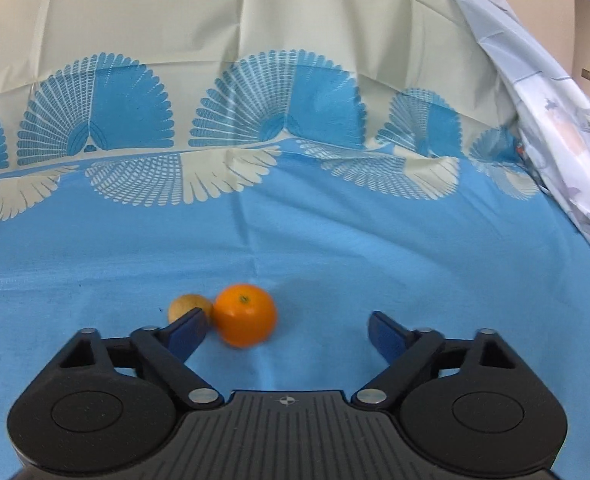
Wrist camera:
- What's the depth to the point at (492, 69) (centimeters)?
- 47.3cm or so.
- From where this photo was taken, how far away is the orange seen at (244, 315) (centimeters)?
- The depth is 14.5cm.
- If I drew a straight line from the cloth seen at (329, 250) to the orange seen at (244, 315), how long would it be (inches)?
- roughly 4.0in
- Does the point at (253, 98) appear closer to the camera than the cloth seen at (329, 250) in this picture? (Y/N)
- N.
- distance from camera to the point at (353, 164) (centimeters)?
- Close to 37.0cm.
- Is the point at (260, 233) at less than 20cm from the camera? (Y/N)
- N.
